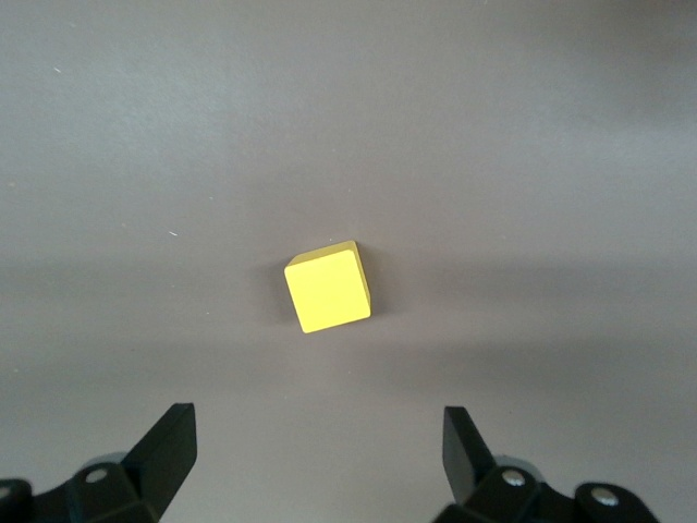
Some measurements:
Could you estimate how far the point at (472, 240) is from the camera in centimetres?

Around 32.2 centimetres.

depth from camera for the point at (482, 365)
I need it in centimetres.

Around 34.1 centimetres.

What's the distance from my viewpoint to the point at (37, 198) in centimetres?

Around 32.4 centimetres.

How far from the camera would you say the point at (438, 194) is in centimetres?

Around 31.7 centimetres.

